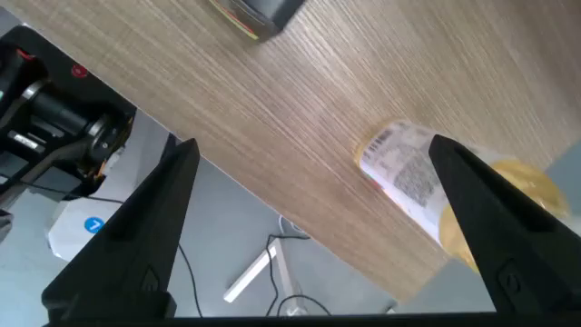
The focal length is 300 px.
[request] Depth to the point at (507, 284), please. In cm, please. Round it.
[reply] 8 centimeters
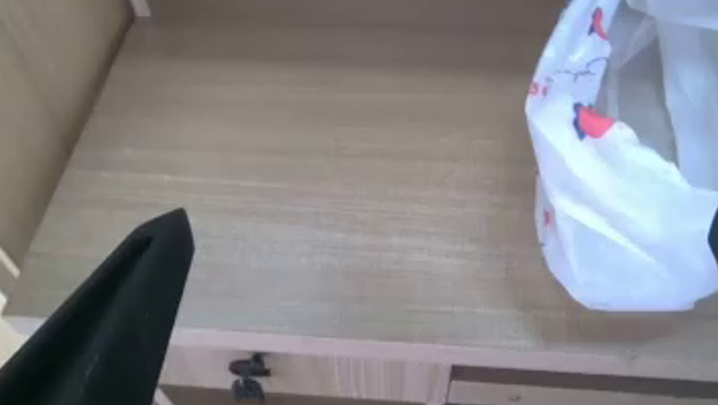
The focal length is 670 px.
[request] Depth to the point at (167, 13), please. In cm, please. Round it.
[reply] 62 centimeters
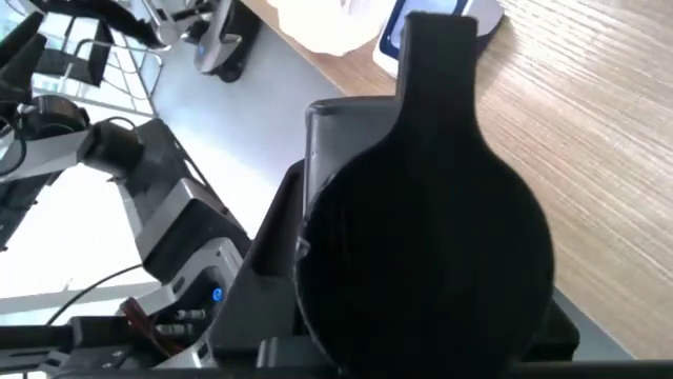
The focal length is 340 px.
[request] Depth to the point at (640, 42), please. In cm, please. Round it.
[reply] 26 centimeters
